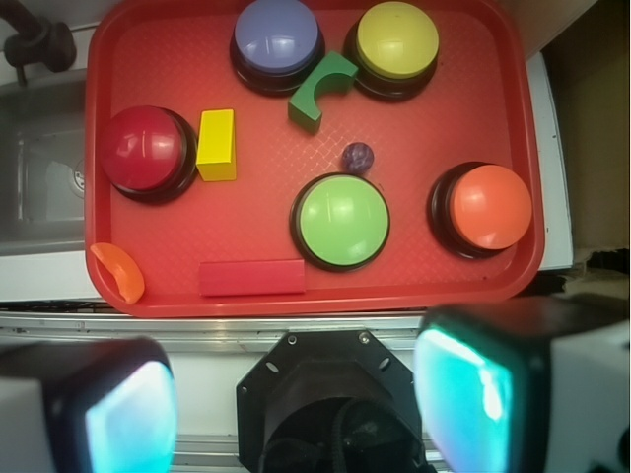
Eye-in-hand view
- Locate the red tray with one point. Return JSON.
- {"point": [107, 118]}
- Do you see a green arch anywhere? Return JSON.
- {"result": true}
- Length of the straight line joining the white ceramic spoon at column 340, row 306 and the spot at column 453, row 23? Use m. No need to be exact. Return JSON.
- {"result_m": null}
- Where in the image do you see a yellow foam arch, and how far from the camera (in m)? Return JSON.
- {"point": null, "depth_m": null}
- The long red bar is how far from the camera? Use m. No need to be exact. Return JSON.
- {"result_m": 0.28}
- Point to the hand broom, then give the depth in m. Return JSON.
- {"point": null, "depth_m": null}
